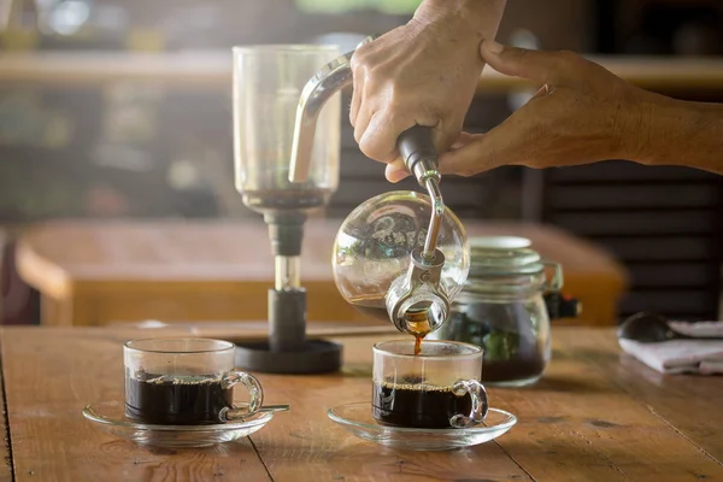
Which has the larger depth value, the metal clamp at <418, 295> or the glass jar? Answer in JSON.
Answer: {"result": "glass jar"}
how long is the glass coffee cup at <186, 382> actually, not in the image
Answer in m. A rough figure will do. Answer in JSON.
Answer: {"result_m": 0.1}
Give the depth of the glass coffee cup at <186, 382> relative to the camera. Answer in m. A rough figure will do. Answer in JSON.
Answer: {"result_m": 1.5}
